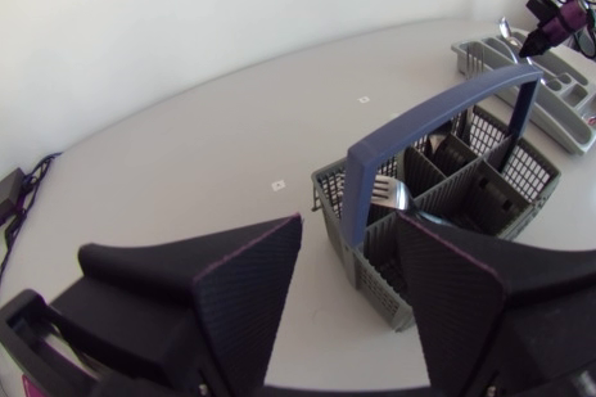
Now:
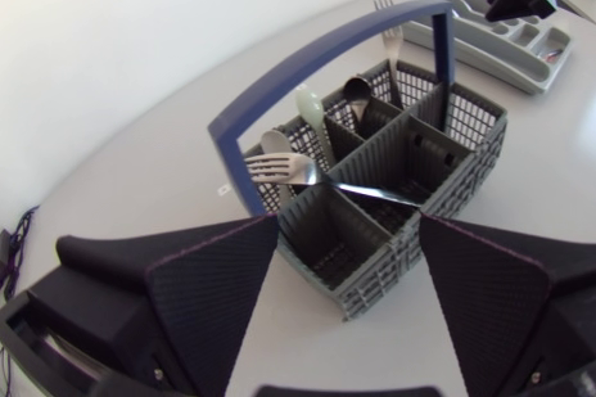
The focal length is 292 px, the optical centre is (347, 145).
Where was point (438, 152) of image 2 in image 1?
[499, 197]
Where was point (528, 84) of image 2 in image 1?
[571, 143]
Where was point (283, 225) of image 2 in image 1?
[364, 240]
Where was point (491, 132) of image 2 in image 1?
[545, 189]
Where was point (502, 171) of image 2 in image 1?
[540, 222]
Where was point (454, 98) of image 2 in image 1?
[517, 150]
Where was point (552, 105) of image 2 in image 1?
[587, 167]
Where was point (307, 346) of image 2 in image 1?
[345, 349]
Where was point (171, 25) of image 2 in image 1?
[241, 6]
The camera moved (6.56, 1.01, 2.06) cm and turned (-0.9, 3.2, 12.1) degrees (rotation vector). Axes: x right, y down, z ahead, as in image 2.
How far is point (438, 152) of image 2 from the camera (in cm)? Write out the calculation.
Same point in image 1: (499, 197)
Lens distortion: too large to triangulate
Depth: about 25.9 cm
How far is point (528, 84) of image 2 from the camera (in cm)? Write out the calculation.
Same point in image 1: (571, 143)
Lens distortion: too large to triangulate
Depth: about 39.3 cm
